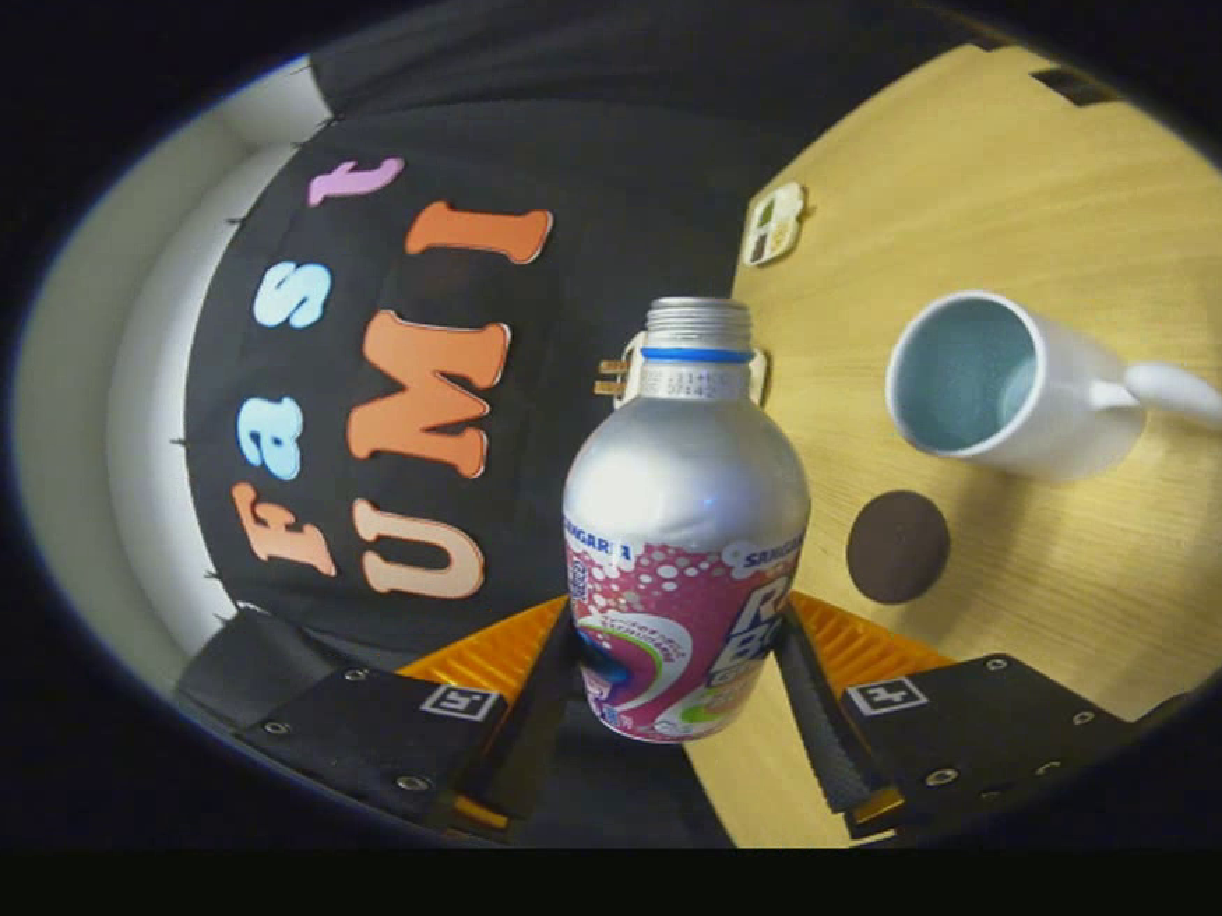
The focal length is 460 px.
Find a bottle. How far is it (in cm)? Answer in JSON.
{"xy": [685, 535], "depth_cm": 9.4}
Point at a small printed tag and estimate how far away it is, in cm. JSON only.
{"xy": [774, 222], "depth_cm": 47.6}
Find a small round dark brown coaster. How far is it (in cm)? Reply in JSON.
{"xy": [900, 548], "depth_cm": 26.9}
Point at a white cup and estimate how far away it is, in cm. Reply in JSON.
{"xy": [1010, 388], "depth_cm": 16.5}
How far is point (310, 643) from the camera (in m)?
0.847
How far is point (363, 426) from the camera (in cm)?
75.0
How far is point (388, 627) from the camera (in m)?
0.908
